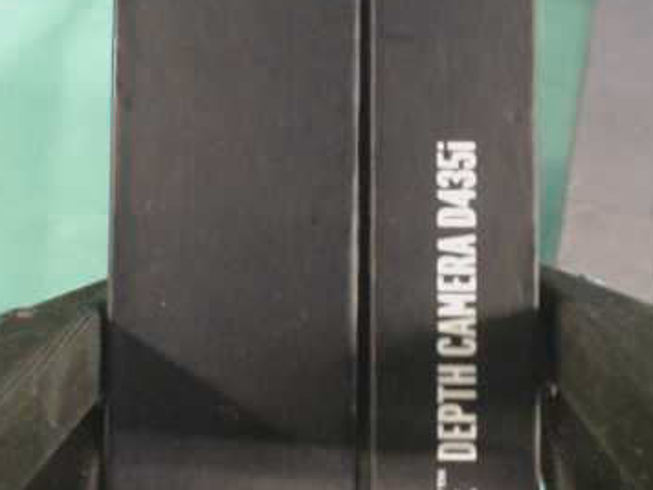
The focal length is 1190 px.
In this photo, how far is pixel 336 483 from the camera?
14.1 centimetres

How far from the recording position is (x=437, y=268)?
142mm

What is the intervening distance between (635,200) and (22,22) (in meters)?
0.246

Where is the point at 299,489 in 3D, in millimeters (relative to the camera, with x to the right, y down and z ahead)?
(-3, 29, 141)

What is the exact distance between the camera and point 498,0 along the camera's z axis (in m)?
0.143

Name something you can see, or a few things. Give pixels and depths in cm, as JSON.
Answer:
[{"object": "black box", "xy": [307, 79], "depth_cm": 14.3}]

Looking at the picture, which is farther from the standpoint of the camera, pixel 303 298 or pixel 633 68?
pixel 633 68

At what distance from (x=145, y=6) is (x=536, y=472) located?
2.84 inches

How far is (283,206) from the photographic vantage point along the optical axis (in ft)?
0.464

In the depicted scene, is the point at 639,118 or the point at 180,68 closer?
the point at 180,68

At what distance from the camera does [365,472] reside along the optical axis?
0.141 m

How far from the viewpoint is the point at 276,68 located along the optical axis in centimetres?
14.3

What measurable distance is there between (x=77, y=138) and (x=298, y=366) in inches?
13.54

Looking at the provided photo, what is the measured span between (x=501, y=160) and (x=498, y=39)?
0.015 m

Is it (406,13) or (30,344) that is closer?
(30,344)

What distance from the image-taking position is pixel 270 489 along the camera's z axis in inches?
5.56

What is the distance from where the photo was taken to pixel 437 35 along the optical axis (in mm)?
143

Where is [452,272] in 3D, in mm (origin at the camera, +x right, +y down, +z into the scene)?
(15, 3, 142)
